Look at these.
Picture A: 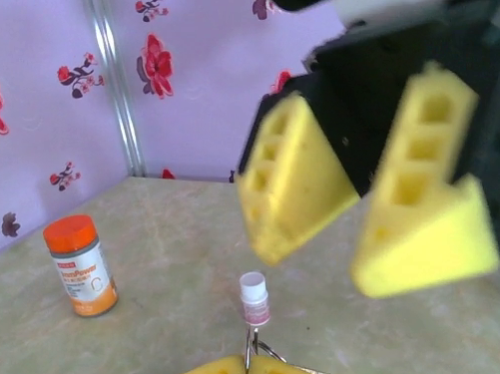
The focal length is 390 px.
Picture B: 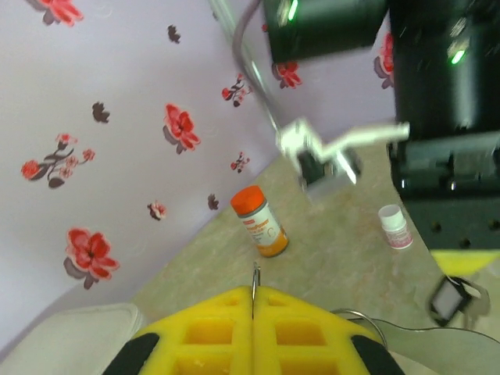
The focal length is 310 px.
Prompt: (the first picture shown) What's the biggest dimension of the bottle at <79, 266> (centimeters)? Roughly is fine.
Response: 12 cm

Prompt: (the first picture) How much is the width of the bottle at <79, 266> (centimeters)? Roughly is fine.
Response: 5 cm

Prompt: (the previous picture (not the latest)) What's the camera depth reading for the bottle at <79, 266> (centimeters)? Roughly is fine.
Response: 41 cm

